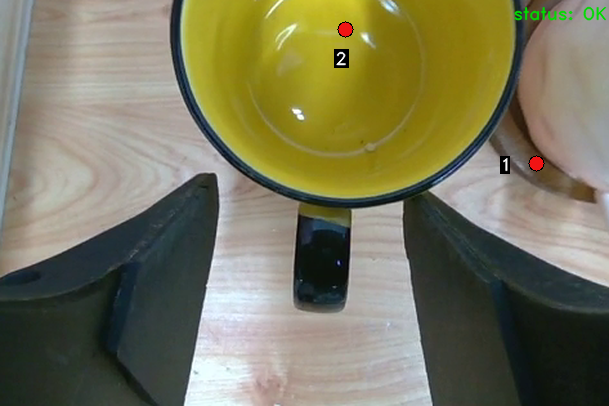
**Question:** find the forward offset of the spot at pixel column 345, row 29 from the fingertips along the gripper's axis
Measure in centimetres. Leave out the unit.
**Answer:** 7.3

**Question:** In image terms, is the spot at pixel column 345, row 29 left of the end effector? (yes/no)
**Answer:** No.

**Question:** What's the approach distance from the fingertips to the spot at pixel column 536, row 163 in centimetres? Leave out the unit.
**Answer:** 4.4

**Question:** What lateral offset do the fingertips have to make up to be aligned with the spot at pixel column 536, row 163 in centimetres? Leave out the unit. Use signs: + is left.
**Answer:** -9.3

